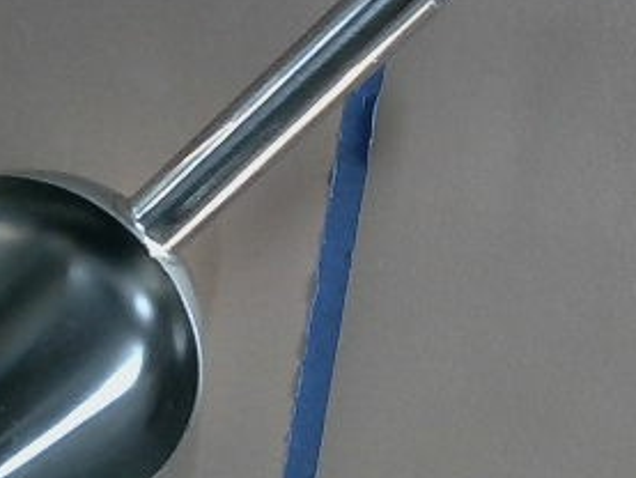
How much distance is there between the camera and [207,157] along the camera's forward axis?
264mm

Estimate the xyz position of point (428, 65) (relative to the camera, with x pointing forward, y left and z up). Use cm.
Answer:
(30.9, -3.2, 5.0)

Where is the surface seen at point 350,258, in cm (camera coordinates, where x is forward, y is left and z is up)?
(31.4, -0.9, -0.6)

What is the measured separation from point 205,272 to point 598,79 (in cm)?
12.7

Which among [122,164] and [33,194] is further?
[122,164]

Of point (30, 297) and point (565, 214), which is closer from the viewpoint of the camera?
point (30, 297)

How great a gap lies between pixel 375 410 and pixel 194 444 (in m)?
0.056

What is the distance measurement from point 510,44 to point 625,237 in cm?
6.6

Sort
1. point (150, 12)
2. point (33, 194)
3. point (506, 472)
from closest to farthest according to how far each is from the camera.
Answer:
point (33, 194) < point (150, 12) < point (506, 472)

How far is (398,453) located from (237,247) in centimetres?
8.0

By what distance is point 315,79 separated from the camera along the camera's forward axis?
0.846ft

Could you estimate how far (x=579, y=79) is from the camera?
1.022ft

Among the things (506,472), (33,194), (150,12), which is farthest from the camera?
(506,472)

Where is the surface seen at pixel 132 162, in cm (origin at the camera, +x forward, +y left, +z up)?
(30.8, 5.4, 2.2)

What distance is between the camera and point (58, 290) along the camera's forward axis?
27.6 cm

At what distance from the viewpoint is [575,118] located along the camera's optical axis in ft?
1.025

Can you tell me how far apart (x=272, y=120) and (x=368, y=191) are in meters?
0.060

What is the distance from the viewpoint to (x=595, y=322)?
0.320 metres

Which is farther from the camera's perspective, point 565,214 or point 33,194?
point 565,214

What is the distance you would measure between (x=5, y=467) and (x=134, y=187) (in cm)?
8.7

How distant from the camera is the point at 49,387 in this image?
0.927 feet

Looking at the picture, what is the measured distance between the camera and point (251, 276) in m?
0.314

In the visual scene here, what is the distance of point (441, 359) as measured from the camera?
319 mm
